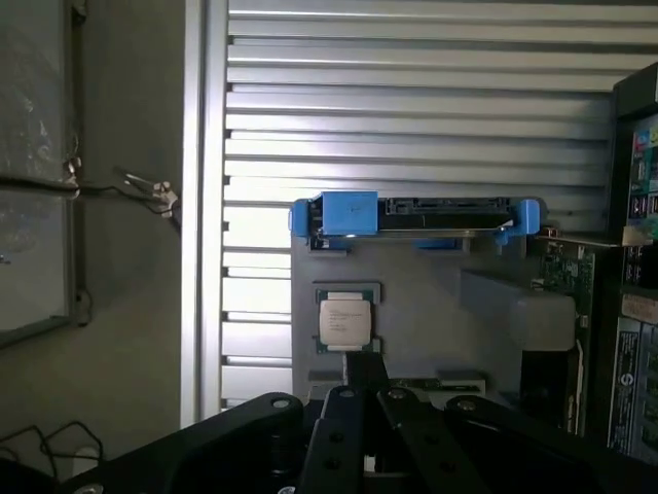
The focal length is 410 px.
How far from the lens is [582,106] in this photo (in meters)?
0.343

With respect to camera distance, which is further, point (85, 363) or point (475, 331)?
point (85, 363)

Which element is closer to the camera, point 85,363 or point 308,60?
point 308,60

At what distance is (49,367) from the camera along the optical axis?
1219 mm

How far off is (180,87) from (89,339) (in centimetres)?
79.1

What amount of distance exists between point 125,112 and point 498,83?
1.127m

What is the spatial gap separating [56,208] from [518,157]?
1151 millimetres

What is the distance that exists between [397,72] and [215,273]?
0.235 meters

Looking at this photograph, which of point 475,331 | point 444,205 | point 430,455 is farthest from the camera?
point 475,331

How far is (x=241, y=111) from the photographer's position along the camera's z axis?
1.154 ft

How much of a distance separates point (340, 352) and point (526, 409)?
154 millimetres

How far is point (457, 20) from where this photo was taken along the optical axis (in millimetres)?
342

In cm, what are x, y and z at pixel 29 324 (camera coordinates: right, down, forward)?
(-78.0, 19.0, 104.5)

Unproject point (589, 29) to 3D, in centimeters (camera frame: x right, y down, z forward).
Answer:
(22.1, -18.8, 33.8)

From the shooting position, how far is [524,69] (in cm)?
34.2

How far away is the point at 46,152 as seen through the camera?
1030 millimetres

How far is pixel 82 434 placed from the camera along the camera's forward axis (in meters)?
1.228

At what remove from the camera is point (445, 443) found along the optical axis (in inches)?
3.23

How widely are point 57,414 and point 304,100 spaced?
135.2cm

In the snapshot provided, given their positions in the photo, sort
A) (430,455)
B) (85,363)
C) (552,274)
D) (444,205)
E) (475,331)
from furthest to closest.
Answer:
1. (85,363)
2. (475,331)
3. (552,274)
4. (444,205)
5. (430,455)

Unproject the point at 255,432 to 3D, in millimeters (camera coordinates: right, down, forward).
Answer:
(-17, 42, 94)

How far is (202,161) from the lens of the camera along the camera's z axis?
0.355 metres

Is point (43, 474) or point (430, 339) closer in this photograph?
point (430, 339)
